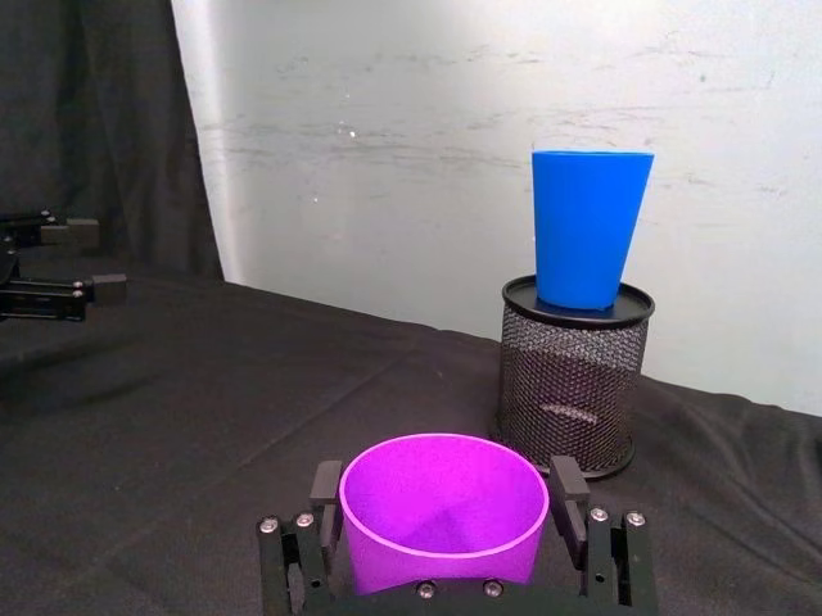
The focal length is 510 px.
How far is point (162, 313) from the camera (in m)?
0.537
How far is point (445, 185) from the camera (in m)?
0.780
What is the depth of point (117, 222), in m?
0.867
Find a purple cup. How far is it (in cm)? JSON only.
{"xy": [438, 506], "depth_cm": 16.9}
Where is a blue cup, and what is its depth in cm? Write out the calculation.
Pixel: (588, 193)
Edge pixels: (535, 229), (632, 231)
Apparent size = sqrt((632 - 535)^2 + (231 - 229)^2) = 97 px
Physical size: about 4.9 cm
Depth = focal length * physical size / apparent size = 510 * 4.9 / 97 = 25.8 cm
